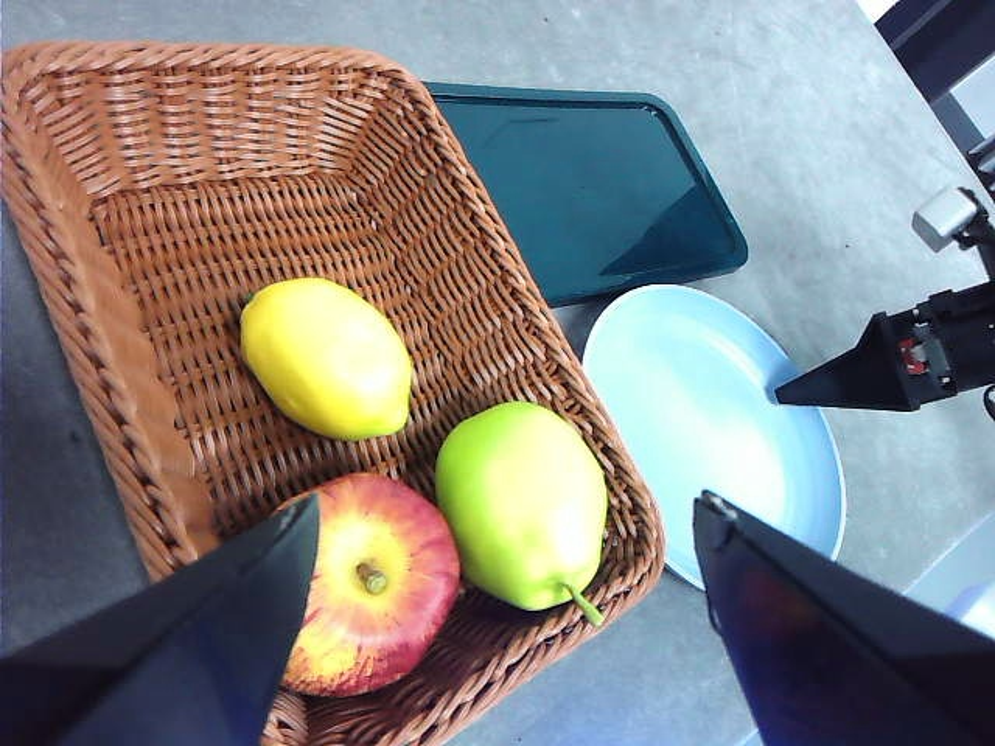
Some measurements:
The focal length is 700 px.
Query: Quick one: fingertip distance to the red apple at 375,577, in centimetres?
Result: 12.7 centimetres.
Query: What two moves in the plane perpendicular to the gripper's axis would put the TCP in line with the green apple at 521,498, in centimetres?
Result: 0.4 centimetres right / 6.4 centimetres down.
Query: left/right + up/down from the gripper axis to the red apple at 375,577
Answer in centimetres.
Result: 4.5 centimetres left / 7.5 centimetres down.
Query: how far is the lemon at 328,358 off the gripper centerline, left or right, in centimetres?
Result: 7.1 centimetres left.
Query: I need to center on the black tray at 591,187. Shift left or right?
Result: Right.
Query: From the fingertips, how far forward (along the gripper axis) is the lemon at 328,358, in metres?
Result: 0.153 metres.
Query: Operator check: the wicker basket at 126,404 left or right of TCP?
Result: Left.
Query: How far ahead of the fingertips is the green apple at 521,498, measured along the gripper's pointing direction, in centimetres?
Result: 12.4 centimetres.
